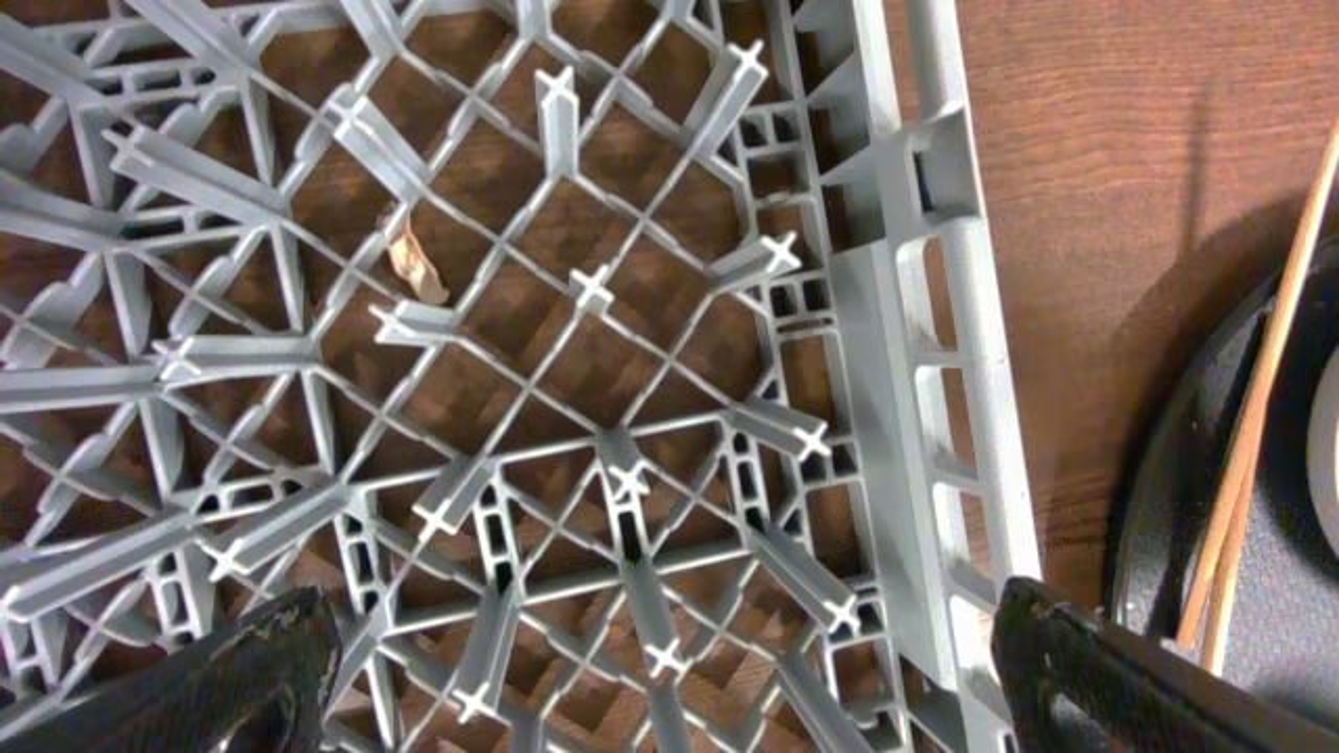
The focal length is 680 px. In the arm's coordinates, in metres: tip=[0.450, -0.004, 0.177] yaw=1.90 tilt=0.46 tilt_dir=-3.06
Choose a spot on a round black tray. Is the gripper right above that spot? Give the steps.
Round black tray: pixel (1281, 666)
Spot straight below the gripper: (621, 477)
Error right in the picture ≈ 0.320 m
Error up in the picture ≈ -0.104 m
Picture right, in the arm's axes = (cos(yaw), sin(yaw)) = (cos(1.90), sin(1.90)) = (-0.323, 0.946)
Picture up, in the arm's axes = (-sin(yaw), cos(yaw)) = (-0.946, -0.323)
Move = error right × picture right + error up × picture up = 0.320 × (-0.323, 0.946) + (-0.104) × (-0.946, -0.323) = (-0.005, 0.336) m
Goal = tip + move = (0.450, -0.004) + (-0.005, 0.336) = (0.445, 0.332) m
Length of the move = √((-0.005)² + 0.336²) = 0.336 m
Lined up (within 0.02 m)? 0.336 ≥ 0.02, so no
